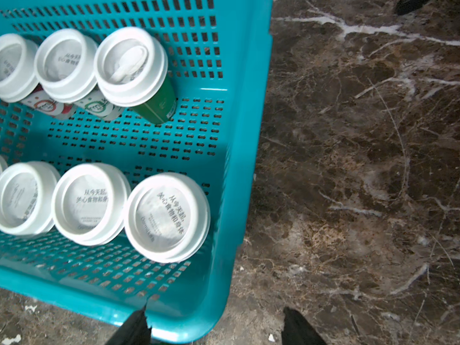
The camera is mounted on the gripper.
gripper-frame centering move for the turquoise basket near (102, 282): 3.4 in to the left; 1.6 in down
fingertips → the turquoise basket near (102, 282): 4.3 in
